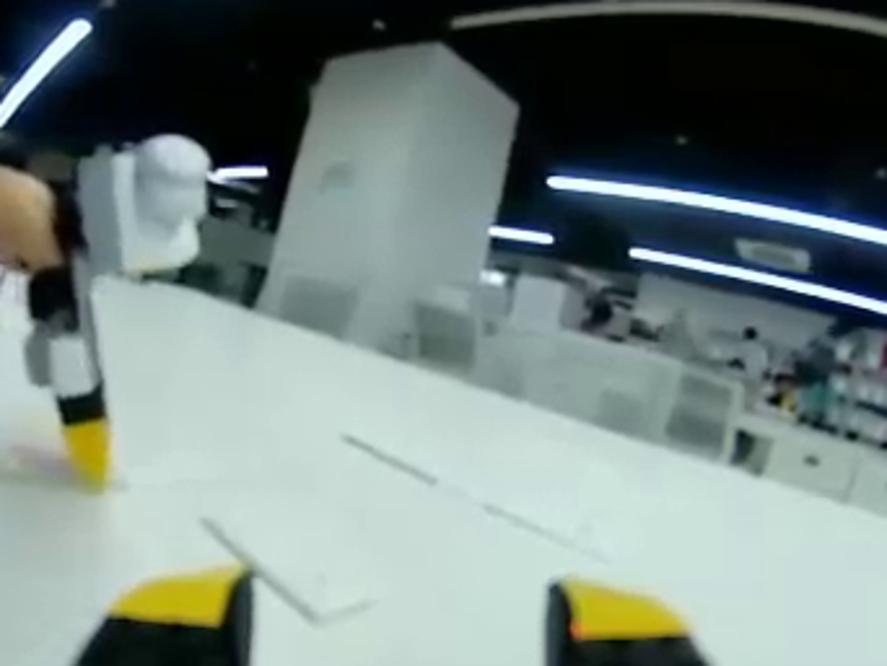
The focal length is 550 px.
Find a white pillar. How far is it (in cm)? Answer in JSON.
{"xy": [398, 182], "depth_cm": 311.1}
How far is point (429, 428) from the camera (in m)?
0.602
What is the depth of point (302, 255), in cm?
344.0
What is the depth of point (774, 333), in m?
3.973
